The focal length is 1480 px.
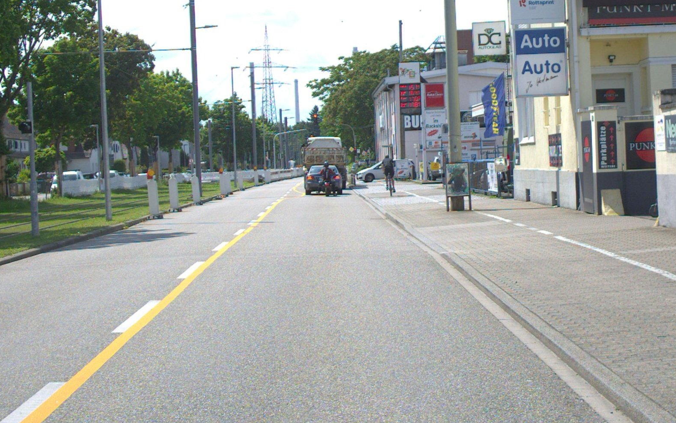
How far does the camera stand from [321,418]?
889 centimetres

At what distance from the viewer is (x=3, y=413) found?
29.7ft

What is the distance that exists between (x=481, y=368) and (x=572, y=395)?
1315 mm

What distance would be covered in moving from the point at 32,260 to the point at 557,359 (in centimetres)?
1545

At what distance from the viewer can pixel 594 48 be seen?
3394 centimetres

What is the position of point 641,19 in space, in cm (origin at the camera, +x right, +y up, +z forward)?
(698, 438, 3376)

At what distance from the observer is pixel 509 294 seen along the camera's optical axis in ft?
52.9

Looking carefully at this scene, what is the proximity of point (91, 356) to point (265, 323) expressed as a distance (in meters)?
2.61

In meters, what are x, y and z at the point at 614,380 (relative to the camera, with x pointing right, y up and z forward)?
(1.88, -1.14, 10.06)

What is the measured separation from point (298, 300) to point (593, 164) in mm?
18444

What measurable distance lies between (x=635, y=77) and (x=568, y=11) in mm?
2476

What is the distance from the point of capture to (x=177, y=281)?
18709mm

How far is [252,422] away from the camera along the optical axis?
8.83 meters

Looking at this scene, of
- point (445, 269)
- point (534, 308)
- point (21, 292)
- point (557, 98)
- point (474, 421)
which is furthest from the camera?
point (557, 98)

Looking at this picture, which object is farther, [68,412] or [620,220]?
[620,220]

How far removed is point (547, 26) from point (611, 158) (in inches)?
364

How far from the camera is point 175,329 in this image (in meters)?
13.5

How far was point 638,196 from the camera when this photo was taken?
103ft

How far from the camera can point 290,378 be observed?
10525mm

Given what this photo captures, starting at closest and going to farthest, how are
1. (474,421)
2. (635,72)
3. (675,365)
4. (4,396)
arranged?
(474,421)
(4,396)
(675,365)
(635,72)

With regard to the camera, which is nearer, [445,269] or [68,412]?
[68,412]

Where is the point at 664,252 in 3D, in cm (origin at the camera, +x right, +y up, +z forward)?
(445, -56, 2011)

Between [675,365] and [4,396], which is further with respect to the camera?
[675,365]
